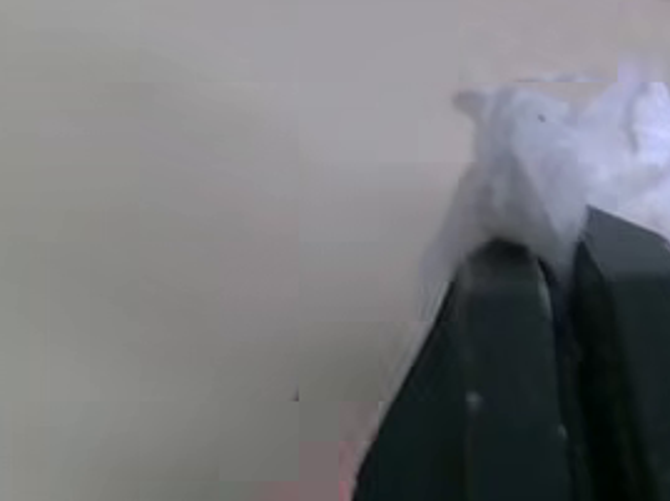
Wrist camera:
**When you look at this picture and think about how far things are from the camera, which would you say is nearer, the spot at pixel (631, 377) or the spot at pixel (623, 175)?**
The spot at pixel (631, 377)

**How far is the spot at pixel (511, 108) to the spot at pixel (631, 377), in cm? A rough figure will do.**
About 4 cm

**Work out how far the spot at pixel (559, 277) is from the camera's viewpoint. Use cm. A rough figure will do.**
About 8 cm

